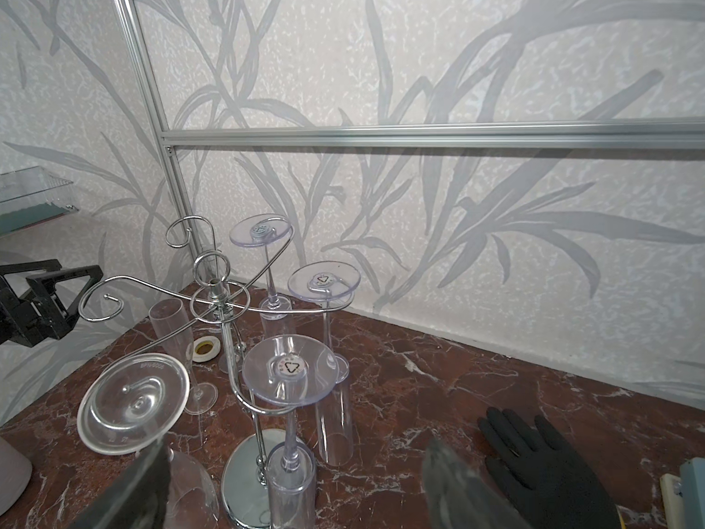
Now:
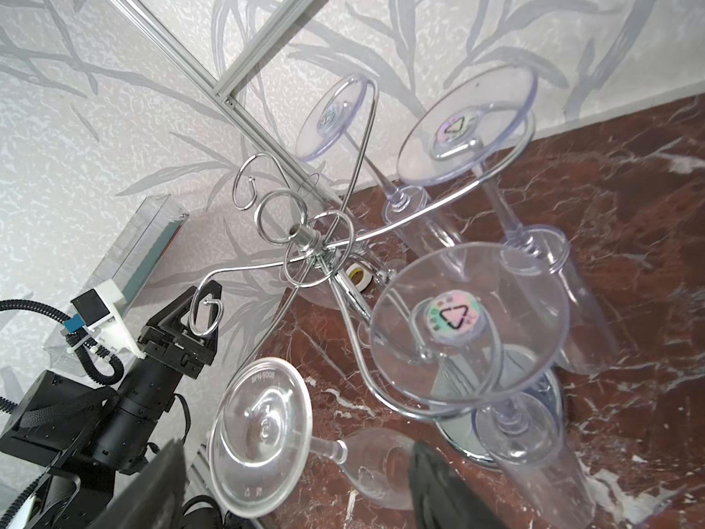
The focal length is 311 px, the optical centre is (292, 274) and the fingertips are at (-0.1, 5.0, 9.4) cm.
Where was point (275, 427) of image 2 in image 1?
[148, 405]
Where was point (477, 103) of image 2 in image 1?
[335, 274]
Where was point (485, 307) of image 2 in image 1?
[307, 368]
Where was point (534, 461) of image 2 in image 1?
[294, 490]
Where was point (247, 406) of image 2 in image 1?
[127, 383]
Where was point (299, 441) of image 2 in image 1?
[164, 421]
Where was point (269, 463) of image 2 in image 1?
[130, 428]
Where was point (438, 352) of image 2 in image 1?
[278, 380]
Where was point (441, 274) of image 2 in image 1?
[291, 347]
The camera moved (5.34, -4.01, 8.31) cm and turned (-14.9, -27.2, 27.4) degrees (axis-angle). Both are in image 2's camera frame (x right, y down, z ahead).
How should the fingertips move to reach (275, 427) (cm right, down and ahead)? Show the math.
Same point in image 1: (148, 405)
Lens distortion: small
Corrected for the turn = (148, 405) rotated by (14.9, 27.2, -27.4) degrees = (352, 326)
Disparity in y = 326 - 427 = -101 px
Pixels from centre = 326 - 274 = 52 px
Depth = (focal length * move down - pixels from centre * move ahead) / disparity = (311 * (-4.01) - 52 * 8.31) / (-101) = (-1247.11 - 432.12) / (-101) = -1679.23 / (-101) = 16.6 cm
Right of the camera: about -0.9 cm
Down from the camera: about 7.6 cm
From the fingertips = (right, down, depth) - fingertips = (-0.9, 7.6, 16.6) - (-0.1, 5.0, 9.4) = (-0.8, 2.6, 7.2) cm
If I closed now, would that point be between the fingertips? no
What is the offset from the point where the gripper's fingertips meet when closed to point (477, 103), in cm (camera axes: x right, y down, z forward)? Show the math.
Same point in image 1: (335, 274)
Lens distortion: small, but non-square pixels can throw off triangulation
Depth by eye: about 15.9 cm
Right of the camera: about 9.5 cm
Down from the camera: about -8.2 cm
From the fingertips = (right, down, depth) - fingertips = (9.5, -8.2, 15.9) - (-0.1, 5.0, 9.4) = (9.6, -13.2, 6.5) cm
If I closed now, would that point be between the fingertips? no
